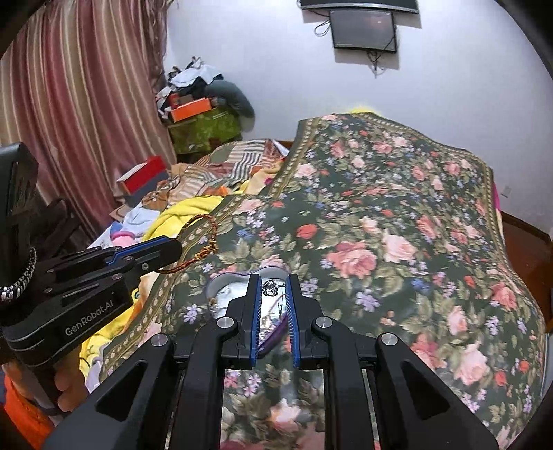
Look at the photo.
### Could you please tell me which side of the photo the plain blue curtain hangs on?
The curtain hangs on the left, but it is a reddish-brown striped one rather than plain blue.

### Between pixel (x=228, y=308) and the point at (x=225, y=291), how far is it?
0.5 feet

### Measured from the camera, is pixel (x=286, y=117) farther than pixel (x=167, y=202)?
yes

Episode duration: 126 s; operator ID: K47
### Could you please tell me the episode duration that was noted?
126 s

### Please determine whether the point at (x=225, y=291) is closer to the camera than pixel (x=114, y=213).
yes

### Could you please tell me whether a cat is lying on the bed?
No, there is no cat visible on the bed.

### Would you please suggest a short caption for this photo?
Robot gripper over a floral bedspread

